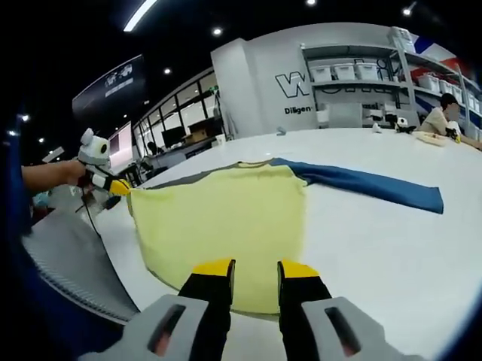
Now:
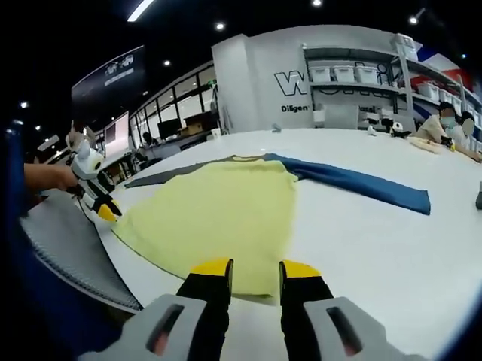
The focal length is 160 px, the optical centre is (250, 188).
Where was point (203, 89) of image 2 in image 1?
[205, 96]
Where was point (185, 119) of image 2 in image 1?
[189, 127]
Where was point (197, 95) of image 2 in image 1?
[200, 102]
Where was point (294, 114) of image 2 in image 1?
[297, 116]
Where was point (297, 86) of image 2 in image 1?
[298, 88]
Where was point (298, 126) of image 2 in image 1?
[302, 128]
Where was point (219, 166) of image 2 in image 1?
[225, 173]
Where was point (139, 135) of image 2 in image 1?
[144, 145]
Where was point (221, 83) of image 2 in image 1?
[222, 89]
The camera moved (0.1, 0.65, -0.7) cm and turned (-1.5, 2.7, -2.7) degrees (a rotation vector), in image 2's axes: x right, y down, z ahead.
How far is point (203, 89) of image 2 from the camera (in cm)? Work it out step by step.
In image 1: (205, 96)
Lens distortion: too large to triangulate
Depth: about 342.9 cm
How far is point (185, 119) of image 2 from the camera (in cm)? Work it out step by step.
In image 1: (189, 127)
Lens distortion: too large to triangulate
Depth: about 384.0 cm
